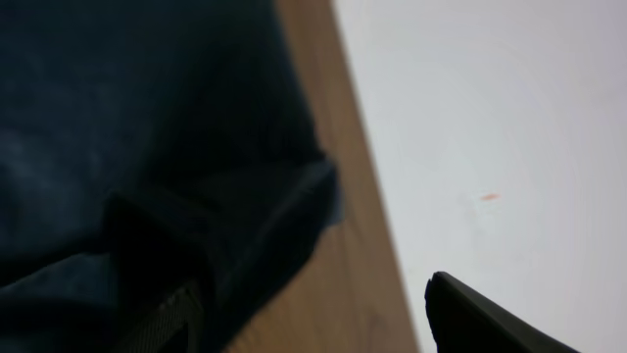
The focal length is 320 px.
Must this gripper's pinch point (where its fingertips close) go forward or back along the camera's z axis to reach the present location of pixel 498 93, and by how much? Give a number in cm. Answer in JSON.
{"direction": "forward", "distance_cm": 27.5}

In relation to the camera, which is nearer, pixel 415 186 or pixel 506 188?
pixel 506 188

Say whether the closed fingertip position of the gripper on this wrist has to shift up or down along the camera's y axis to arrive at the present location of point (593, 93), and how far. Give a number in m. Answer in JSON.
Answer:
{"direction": "up", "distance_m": 0.118}

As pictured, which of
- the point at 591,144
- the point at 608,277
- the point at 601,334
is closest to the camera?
the point at 591,144

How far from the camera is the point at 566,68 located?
0.33 metres

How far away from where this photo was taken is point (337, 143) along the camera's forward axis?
1.520ft

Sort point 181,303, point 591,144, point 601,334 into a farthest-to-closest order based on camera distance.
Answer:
1. point 601,334
2. point 591,144
3. point 181,303

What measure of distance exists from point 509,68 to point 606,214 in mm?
190

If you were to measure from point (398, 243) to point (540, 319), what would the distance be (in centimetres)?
21.8

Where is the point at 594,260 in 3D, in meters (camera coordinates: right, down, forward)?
(0.320, 0.096, 0.362)

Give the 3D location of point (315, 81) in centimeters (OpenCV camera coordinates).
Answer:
(0.0, -13.1, 43.7)

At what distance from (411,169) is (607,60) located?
0.804 ft

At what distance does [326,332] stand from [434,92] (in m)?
0.36

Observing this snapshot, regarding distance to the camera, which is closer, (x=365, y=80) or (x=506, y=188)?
(x=506, y=188)

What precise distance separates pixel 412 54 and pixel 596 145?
0.749ft

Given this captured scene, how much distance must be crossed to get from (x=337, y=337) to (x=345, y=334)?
0.055 feet

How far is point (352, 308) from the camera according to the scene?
0.47 metres

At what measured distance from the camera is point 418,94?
0.43 metres

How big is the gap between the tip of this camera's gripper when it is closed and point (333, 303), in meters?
0.38

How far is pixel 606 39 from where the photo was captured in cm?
30.1

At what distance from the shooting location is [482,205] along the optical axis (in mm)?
428

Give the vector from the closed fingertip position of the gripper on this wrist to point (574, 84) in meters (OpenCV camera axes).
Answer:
(0.267, -0.129, 0.229)

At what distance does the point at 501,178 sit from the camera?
0.40m

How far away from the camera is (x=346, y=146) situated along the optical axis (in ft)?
1.56

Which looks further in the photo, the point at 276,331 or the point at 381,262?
the point at 381,262

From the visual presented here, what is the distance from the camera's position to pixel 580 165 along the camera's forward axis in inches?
13.46

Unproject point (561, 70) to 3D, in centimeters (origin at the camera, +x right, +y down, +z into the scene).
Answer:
(25.6, -11.2, 32.8)
